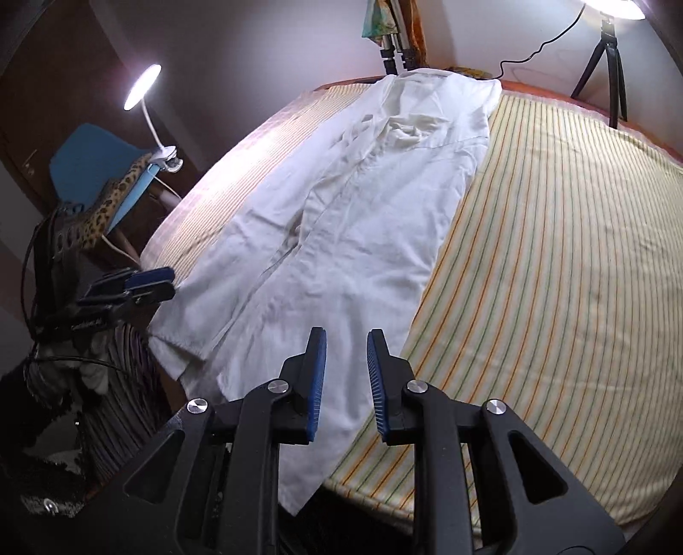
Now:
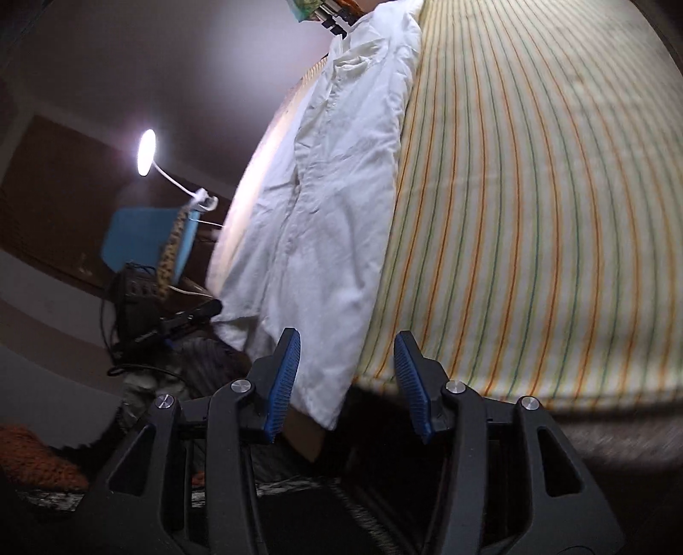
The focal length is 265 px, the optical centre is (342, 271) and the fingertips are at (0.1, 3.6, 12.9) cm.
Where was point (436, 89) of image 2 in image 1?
[480, 224]
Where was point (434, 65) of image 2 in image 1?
[485, 190]
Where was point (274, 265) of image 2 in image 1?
[242, 319]
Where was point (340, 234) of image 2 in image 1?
[341, 346]
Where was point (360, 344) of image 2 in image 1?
[338, 461]
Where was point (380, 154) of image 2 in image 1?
[410, 285]
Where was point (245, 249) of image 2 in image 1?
[208, 272]
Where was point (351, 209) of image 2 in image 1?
[360, 328]
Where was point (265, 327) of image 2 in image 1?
[220, 384]
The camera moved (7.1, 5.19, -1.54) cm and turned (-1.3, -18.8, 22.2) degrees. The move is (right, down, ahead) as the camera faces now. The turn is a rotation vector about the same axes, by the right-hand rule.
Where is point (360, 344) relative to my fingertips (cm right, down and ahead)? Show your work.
In image 1: (338, 461)
Lens distortion: too large to triangulate
Depth ~ 11.8 cm
Right of the camera = (x - centre x) * depth / focal length = (360 - 342) * 11.8 / 265 = 0.8 cm
Down from the camera = (y - centre y) * depth / focal length = (344 - 271) * 11.8 / 265 = 3.3 cm
Offset = (right, down, depth) - fingertips = (0.8, 3.3, 11.8) - (0.1, 3.6, 12.9) = (0.7, -0.3, -1.1) cm
Would the fingertips close on that exact spot? yes
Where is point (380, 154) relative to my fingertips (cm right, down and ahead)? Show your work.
In image 1: (410, 285)
Lens distortion: small
Corrected for the turn = (410, 285) rotated by (1.3, 18.8, -22.2) degrees = (512, 231)
Shift in x = 512 - 380 = 132 px
Pixels from centre = 512 - 342 = 170 px
Depth = (focal length * move right - pixels from centre * move ahead) / shift = (265 * 7.1 - 170 * (-1.54)) / 132 = (1881.5 - (-261.8)) / 132 = 2143.3 / 132 = 16.2 cm
Right of the camera ~ 2.5 cm
Down from the camera ~ -7.7 cm
Offset = (right, down, depth) - fingertips = (2.5, -7.7, 16.2) - (0.1, 3.6, 12.9) = (2.4, -11.3, 3.3) cm
Would the fingertips close on that exact spot? no
